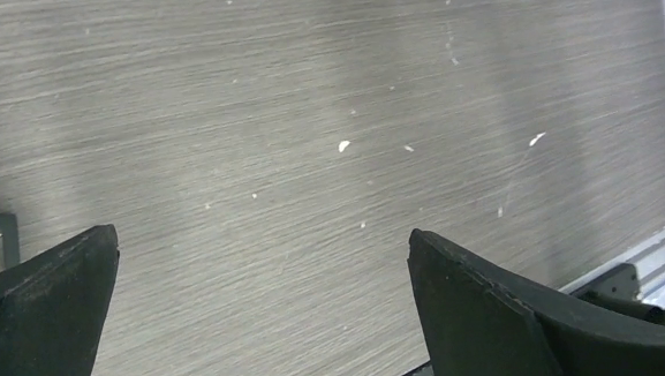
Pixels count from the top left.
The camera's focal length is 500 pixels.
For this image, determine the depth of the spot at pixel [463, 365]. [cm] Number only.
11.2

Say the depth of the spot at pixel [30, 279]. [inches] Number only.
3.7

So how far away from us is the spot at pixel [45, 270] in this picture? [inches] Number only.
3.9

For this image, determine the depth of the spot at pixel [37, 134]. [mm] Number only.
259

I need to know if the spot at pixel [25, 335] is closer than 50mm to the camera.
no

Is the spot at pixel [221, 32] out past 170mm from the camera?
yes

